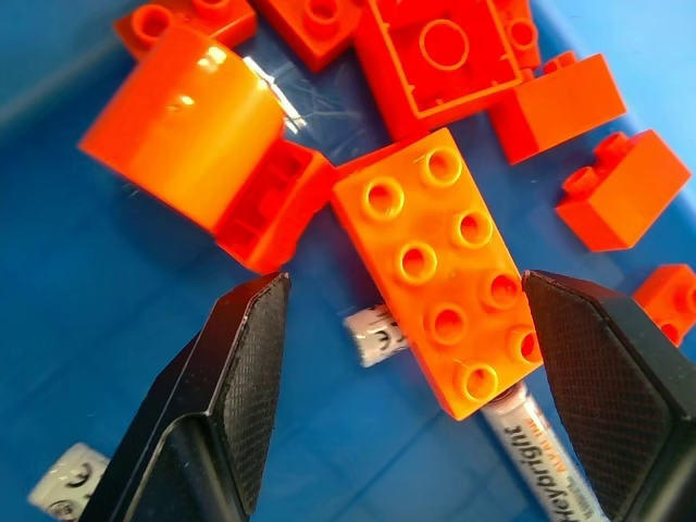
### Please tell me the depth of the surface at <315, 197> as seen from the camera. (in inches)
4.2

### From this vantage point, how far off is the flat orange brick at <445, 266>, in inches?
4.2

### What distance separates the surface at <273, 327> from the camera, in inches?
3.5

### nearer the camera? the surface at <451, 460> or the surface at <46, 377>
surface at <46, 377>

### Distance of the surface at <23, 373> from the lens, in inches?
3.9

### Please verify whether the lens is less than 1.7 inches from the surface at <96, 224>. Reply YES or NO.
NO

